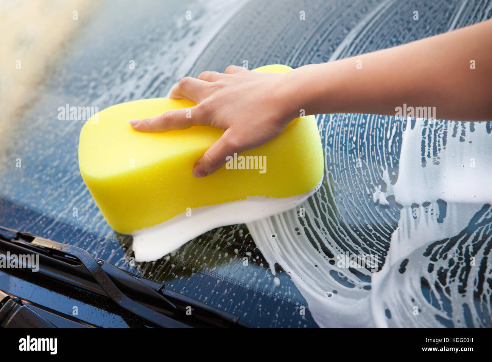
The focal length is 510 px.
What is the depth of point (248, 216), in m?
0.482
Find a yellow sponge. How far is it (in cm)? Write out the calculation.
Pixel: (171, 159)
Endpoints: (80, 169), (323, 159)
Apparent size = √((323 - 80)² + (169 - 159)²) = 243 px
Physical size ≈ 22.0 cm
Distance from the camera = focal length × physical size / apparent size = 510 × 22.0 / 243 = 46.2 cm
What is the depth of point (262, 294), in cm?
42.3
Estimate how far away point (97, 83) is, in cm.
64.3
